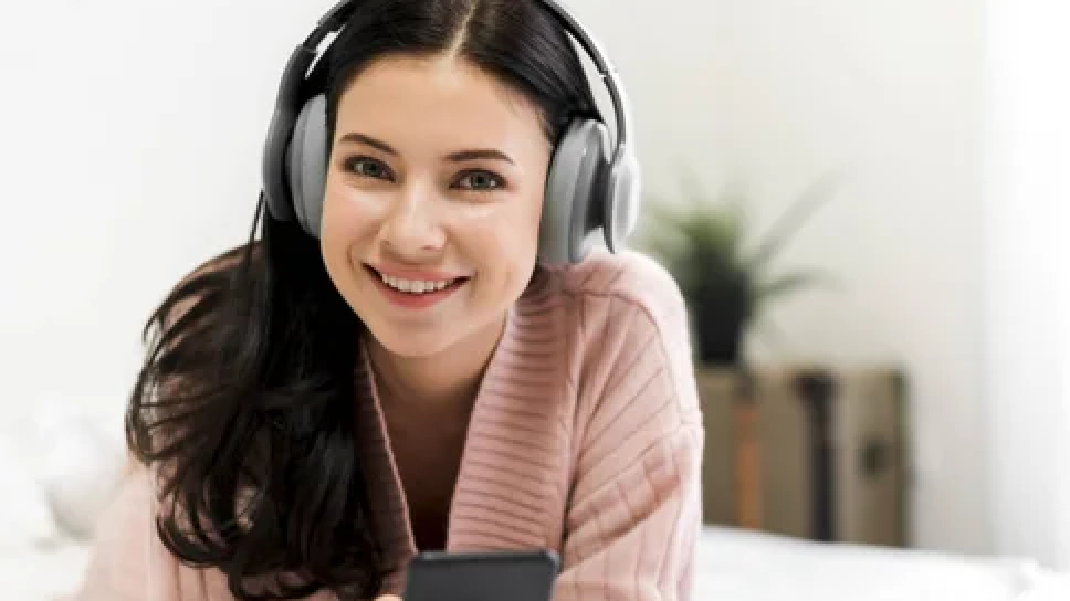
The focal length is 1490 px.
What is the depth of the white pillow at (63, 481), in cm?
166.8
